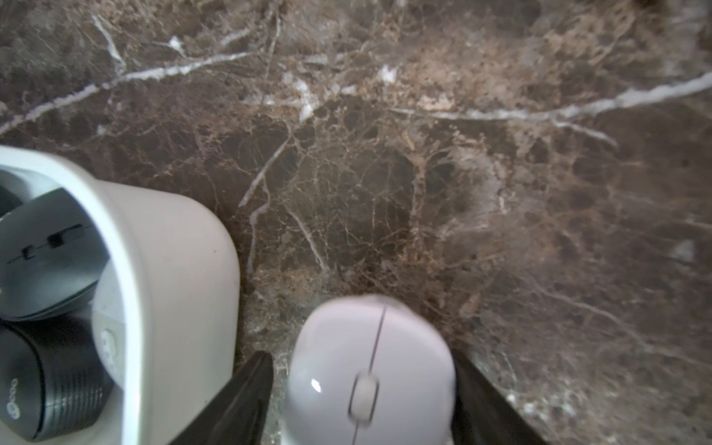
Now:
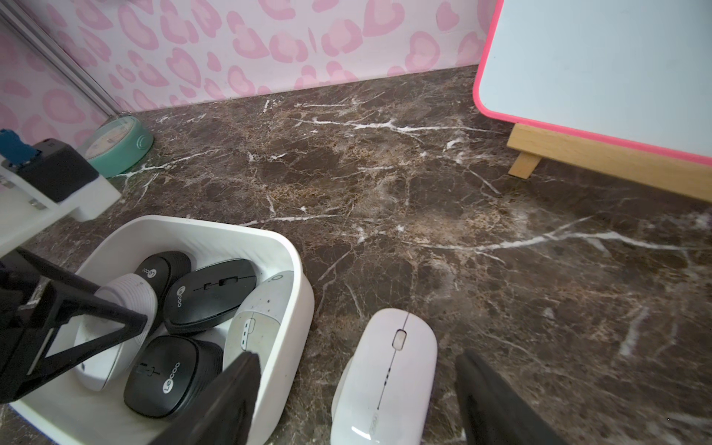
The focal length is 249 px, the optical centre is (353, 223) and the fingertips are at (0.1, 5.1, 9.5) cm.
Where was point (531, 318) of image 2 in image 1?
[645, 262]
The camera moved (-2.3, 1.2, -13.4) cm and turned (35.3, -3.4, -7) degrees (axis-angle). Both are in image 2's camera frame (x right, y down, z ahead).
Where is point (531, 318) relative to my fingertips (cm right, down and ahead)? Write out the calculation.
Match in image 1: (645, 262)
Lens distortion: small
With the camera's turn undone = (645, 262) rotated by (-35.3, 3.4, 7) degrees = (821, 554)
Disparity in x = 821 − 531 = 290 px
Pixels from centre = 821 − 353 = 468 px
Depth = (focal length × move right − pixels from centre × move ahead) / disparity = (249 × (-2.3) − 468 × (-13.4)) / 290 = (-572.7 − (-6271.2)) / 290 = 5698.5 / 290 = 19.6 cm
Right of the camera ≈ 14.0 cm
Down from the camera ≈ 7.0 cm
From the fingertips = (right, down, depth) − fingertips = (14.0, 7.0, 19.6) − (0.1, 5.1, 9.5) = (13.9, 1.9, 10.1) cm
Would closing now pinch that exact spot? no
